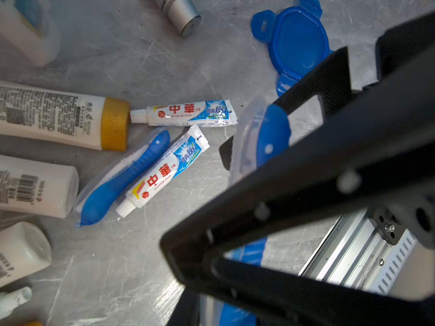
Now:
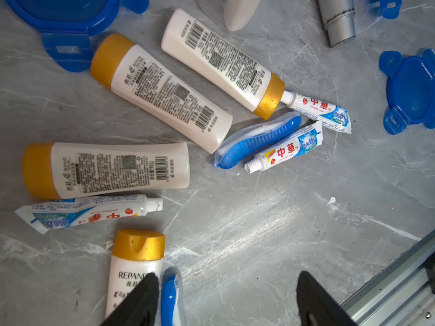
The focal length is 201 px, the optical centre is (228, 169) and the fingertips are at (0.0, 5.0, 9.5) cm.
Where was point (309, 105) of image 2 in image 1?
[168, 116]
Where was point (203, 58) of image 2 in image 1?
out of view
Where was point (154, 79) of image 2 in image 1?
out of view
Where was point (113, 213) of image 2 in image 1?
out of view
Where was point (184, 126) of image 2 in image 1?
[7, 207]
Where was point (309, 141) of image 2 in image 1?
[189, 152]
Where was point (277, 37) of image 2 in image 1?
[110, 49]
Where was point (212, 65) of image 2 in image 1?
[14, 123]
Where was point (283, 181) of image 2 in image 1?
[177, 203]
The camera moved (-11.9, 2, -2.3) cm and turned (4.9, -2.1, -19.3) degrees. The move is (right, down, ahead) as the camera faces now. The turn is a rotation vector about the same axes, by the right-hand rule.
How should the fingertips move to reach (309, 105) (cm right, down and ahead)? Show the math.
Same point in image 1: (168, 116)
Lens distortion: small
With the camera's turn undone = (168, 116) rotated by (-4.9, 2.1, 19.3) degrees = (194, 119)
Parallax in x = 194 − 309 = -115 px
Pixels from centre = 194 − 228 = -34 px
Depth = (focal length × move right − pixels from centre × move ahead) / parallax = (201 × (-11.9) − (-34) × (-2.3)) / (-115) = (-2391.9 − 78.2) / (-115) = -2470.1 / (-115) = 21.5 cm
Right of the camera ≈ 8.6 cm
Down from the camera ≈ -6.4 cm
Offset = (right, down, depth) − fingertips = (8.6, -6.4, 21.5) − (0.0, 5.0, 9.5) = (8.6, -11.4, 12.0) cm
Between the fingers? no
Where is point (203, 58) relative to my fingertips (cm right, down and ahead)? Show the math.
Same point in image 1: out of view, so can't triangulate
Depth by eye ≈ 17.5 cm
Right of the camera ≈ -2.2 cm
Down from the camera ≈ -9.1 cm
Offset = (right, down, depth) − fingertips = (-2.2, -9.1, 17.5) − (0.0, 5.0, 9.5) = (-2.2, -14.1, 8.0) cm
Between the fingers? no
